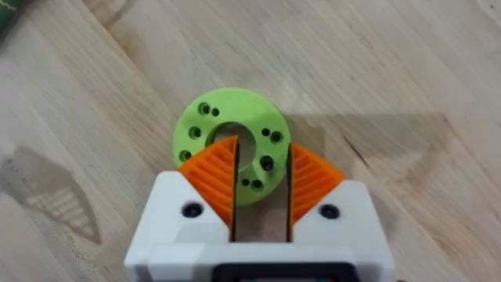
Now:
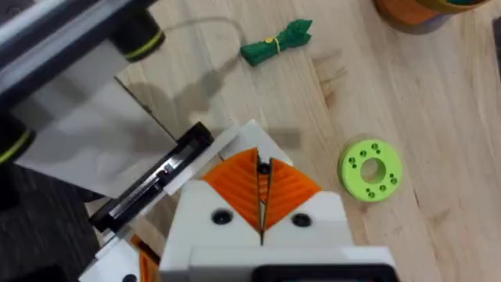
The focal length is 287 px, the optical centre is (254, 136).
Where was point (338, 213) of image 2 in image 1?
on the gripper
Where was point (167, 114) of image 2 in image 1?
out of view
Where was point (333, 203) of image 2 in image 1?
on the gripper
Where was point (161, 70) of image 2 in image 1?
out of view
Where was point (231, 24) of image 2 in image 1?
out of view
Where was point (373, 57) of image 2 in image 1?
out of view
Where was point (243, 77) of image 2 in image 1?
out of view
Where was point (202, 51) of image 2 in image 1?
out of view
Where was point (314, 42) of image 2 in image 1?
out of view
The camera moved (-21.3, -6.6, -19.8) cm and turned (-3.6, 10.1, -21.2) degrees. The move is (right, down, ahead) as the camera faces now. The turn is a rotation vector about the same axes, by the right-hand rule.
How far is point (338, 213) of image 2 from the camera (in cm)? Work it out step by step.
Same point in image 1: it moves with the camera, so can't triangulate
Depth by eye ≈ 13.9 cm
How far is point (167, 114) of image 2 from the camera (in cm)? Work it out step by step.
Same point in image 1: out of view, so can't triangulate
Depth by eye ≈ 39.4 cm
